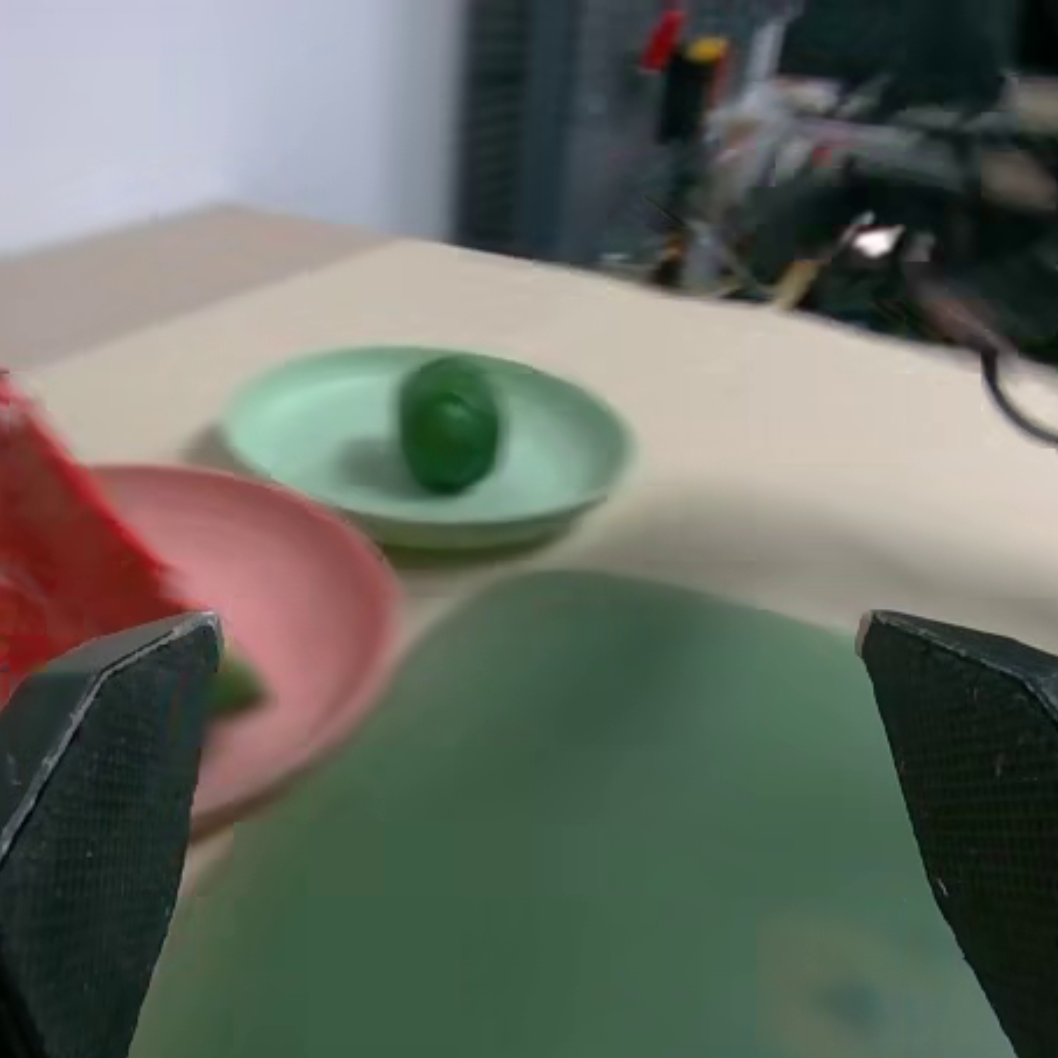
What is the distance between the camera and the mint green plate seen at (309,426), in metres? 0.463m
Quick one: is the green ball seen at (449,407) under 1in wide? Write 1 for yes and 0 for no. 0
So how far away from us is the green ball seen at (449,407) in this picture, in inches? 16.0in
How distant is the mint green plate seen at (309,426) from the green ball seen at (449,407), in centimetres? 9.0cm
